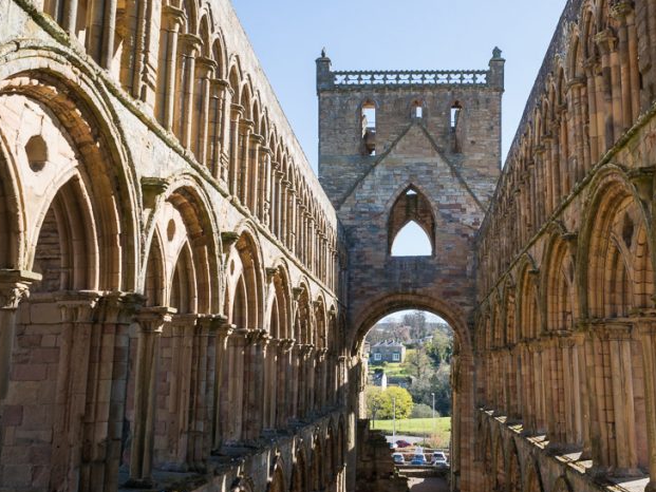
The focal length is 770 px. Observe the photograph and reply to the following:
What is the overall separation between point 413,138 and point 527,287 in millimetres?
16456

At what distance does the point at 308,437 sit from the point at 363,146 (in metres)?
18.3

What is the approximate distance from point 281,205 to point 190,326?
7.55 meters

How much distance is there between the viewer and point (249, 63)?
52.2ft

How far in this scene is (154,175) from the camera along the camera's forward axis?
9954 millimetres

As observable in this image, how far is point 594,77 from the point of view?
1173 centimetres

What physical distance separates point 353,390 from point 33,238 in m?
30.5

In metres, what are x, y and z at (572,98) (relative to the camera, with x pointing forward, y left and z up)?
(13.05, -4.28, 2.59)

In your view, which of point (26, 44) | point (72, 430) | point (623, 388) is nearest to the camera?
point (26, 44)

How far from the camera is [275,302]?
1904 cm

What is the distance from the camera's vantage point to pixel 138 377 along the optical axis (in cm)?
1074

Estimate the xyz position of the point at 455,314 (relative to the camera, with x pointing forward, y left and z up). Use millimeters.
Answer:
(32616, -5491, -2924)

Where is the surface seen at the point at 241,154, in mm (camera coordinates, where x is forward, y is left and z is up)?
(15488, 1706, 1826)

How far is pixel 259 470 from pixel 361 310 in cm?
1853

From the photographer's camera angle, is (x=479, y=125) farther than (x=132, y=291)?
Yes

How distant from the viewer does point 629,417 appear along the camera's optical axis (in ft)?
35.9

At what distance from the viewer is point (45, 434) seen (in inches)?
383

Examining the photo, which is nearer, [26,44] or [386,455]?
[26,44]

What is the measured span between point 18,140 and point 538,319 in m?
12.4

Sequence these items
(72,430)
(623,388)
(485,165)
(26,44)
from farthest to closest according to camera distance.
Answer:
1. (485,165)
2. (623,388)
3. (72,430)
4. (26,44)

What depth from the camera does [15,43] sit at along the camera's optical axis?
6463 mm

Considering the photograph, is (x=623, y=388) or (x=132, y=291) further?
(x=623, y=388)

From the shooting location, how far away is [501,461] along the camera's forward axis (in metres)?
22.6
